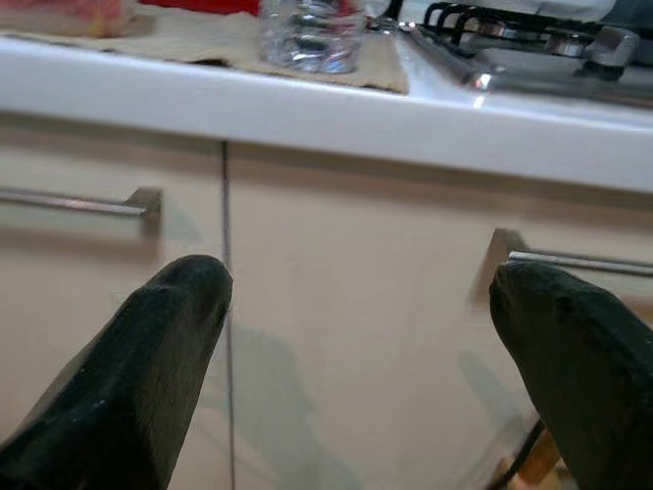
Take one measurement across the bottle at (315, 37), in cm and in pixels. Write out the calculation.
Physical size ~ 6.0 cm
Endpoints: (260, 37), (361, 37)
Size in pixels = 361 - 260 = 101 px
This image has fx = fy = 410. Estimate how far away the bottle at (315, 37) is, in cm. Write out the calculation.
Distance from the camera = focal length * physical size / size in pixels = 410 * 6.0 / 101 = 24.4 cm
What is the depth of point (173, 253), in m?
0.294
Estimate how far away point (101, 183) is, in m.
0.265
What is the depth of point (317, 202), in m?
0.265
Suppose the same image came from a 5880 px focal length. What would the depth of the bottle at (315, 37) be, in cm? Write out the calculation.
Distance from the camera = focal length * physical size / size in pixels = 5880 * 6.0 / 101 = 349.3 cm
